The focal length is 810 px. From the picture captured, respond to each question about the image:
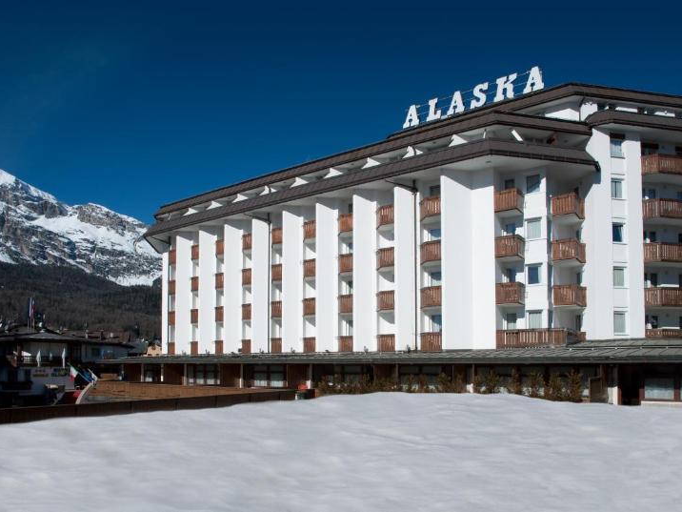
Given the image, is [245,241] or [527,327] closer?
[527,327]

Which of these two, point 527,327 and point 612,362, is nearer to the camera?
point 612,362

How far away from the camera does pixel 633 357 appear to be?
34.9 metres

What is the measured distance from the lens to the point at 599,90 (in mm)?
51521

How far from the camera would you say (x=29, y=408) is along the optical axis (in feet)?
44.6

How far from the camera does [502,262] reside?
47735 millimetres

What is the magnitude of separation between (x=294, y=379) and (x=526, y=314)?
16865mm

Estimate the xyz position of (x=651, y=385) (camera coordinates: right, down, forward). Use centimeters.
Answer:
(1433, 599, 3710)

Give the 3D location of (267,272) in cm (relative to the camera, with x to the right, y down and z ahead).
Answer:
(-586, 129, 6399)

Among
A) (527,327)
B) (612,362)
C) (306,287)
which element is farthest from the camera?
(306,287)

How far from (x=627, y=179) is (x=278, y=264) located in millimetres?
26687

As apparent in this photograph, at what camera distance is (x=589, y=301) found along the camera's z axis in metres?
48.5

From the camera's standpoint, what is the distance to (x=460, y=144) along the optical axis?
4822 cm

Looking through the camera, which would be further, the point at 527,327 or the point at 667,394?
the point at 527,327

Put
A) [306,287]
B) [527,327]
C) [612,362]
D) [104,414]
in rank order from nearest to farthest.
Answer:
1. [104,414]
2. [612,362]
3. [527,327]
4. [306,287]

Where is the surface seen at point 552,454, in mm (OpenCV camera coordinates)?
(3739, 3496, 14181)

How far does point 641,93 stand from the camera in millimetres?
52621

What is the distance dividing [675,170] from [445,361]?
2116 cm

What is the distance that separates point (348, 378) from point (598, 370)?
17.2 m

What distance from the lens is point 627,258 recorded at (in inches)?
1936

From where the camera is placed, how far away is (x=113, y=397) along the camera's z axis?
6218 centimetres

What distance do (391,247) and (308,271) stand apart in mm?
9070

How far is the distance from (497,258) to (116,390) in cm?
3213
